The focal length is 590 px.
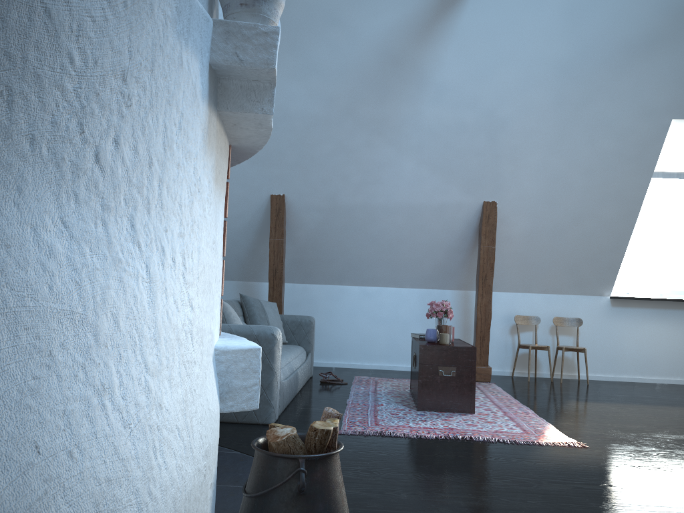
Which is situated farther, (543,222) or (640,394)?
(543,222)

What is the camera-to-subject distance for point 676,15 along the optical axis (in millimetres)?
4935

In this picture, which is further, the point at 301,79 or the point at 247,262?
the point at 247,262

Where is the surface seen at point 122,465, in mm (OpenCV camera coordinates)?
(-368, 351, 994)

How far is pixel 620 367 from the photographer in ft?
22.0

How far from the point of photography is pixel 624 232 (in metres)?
6.24

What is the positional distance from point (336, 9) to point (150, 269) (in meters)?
4.39

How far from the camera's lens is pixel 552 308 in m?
6.79

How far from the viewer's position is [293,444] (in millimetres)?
1963

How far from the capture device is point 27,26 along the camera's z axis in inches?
41.2

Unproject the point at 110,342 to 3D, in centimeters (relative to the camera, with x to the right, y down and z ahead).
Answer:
(-43, 16, 110)

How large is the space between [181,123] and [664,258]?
76.2ft

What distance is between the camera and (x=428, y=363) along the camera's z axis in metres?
4.42

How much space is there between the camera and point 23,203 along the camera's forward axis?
1015mm

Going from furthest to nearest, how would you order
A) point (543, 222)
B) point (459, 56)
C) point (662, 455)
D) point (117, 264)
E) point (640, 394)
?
point (543, 222), point (640, 394), point (459, 56), point (662, 455), point (117, 264)

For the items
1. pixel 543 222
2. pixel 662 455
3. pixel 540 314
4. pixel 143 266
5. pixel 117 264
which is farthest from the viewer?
pixel 540 314

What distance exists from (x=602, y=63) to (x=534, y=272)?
2.35 metres

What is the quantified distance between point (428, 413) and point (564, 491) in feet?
5.68

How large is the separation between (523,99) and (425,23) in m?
1.16

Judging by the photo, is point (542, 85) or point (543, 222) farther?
point (543, 222)

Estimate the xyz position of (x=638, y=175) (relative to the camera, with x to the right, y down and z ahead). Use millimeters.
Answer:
(2915, -799, 5829)

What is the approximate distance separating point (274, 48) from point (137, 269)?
80cm

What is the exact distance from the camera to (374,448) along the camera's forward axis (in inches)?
128
